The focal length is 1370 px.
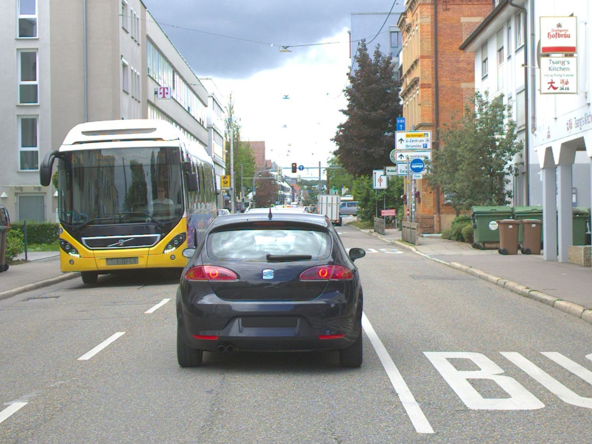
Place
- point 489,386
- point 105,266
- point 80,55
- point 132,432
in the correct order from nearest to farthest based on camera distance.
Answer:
point 132,432
point 489,386
point 105,266
point 80,55

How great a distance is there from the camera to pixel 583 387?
11.6 meters

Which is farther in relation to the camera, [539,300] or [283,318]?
[539,300]

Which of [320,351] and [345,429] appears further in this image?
[320,351]

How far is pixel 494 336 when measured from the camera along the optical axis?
53.1ft

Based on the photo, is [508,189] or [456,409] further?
[508,189]

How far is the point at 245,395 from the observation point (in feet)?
36.0

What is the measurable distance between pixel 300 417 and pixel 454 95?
5635 centimetres

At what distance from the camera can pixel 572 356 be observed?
14122 mm

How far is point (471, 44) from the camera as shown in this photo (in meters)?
65.2

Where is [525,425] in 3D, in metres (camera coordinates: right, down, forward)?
(1.63, 1.43, 9.66)

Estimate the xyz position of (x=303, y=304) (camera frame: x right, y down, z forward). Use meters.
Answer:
(0.06, 0.71, 11.90)

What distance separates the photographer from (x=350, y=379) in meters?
12.1

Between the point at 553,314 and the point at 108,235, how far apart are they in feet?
36.0

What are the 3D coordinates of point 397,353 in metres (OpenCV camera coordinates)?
(1.06, 1.36, 14.20)

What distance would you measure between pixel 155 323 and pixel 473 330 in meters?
4.24

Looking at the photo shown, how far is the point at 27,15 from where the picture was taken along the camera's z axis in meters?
57.3

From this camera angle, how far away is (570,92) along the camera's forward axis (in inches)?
1161

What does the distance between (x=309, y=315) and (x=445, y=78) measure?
179 ft

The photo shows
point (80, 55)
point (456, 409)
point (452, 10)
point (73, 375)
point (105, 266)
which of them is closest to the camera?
point (456, 409)

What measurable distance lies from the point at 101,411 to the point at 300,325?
2.21m

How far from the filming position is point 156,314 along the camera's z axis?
19.5 m

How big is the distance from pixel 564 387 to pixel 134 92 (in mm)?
50380
